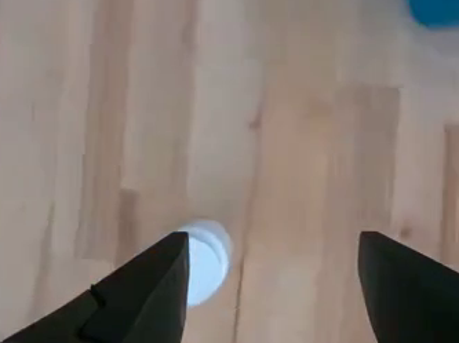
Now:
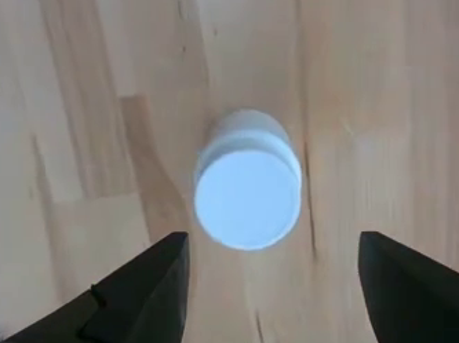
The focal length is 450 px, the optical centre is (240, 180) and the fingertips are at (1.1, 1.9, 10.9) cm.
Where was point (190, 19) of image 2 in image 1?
[183, 155]
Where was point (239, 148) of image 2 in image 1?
[197, 238]
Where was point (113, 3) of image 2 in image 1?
[135, 130]
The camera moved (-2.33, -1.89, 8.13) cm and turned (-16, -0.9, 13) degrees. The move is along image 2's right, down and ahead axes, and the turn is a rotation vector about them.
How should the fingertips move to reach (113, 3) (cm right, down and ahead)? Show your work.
In image 1: (135, 130)
Lens distortion: small, but the point shifts too little to triangulate reliably
Depth ~ 19.9 cm
Right of the camera = (x - centre x) * depth / focal length = (113 - 240) * 19.9 / 450 = -5.6 cm
Down from the camera = (y - centre y) * depth / focal length = (3 - 180) * 19.9 / 450 = -7.8 cm
Offset = (right, down, depth) - fingertips = (-5.6, -7.8, 19.9) - (1.1, 1.9, 10.9) = (-6.7, -9.7, 9.0) cm
If I closed now, would that point be between the fingertips? no
